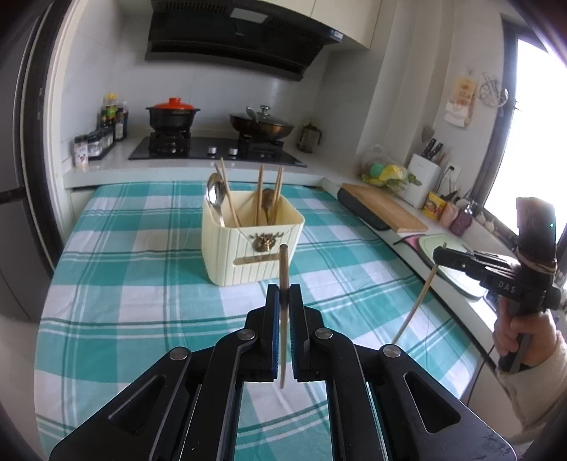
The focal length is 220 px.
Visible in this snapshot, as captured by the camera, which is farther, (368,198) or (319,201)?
(319,201)

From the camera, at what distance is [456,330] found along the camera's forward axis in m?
0.38

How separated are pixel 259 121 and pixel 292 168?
0.25 meters

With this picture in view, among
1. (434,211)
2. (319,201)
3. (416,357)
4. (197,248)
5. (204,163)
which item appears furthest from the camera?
(434,211)

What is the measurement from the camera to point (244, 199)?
43.0cm

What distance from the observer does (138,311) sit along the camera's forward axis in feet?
0.91

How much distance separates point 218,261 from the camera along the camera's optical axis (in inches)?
13.40

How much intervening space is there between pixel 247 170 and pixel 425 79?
3.325 ft

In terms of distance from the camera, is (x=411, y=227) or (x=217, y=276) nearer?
(x=217, y=276)

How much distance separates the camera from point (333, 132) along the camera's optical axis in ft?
3.73

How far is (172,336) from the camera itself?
26.6cm

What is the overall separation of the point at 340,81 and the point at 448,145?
705 millimetres

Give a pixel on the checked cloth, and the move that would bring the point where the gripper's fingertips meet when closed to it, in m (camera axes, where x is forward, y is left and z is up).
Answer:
(124, 283), offset (0.175, 0.276, -0.051)

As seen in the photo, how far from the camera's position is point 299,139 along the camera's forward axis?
4.334 feet

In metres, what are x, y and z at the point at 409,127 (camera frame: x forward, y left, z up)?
(0.881, -0.651, 0.549)

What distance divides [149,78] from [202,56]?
309 mm

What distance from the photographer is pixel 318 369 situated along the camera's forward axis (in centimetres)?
6.1

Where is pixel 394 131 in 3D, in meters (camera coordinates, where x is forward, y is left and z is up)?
(0.963, -0.602, 0.554)
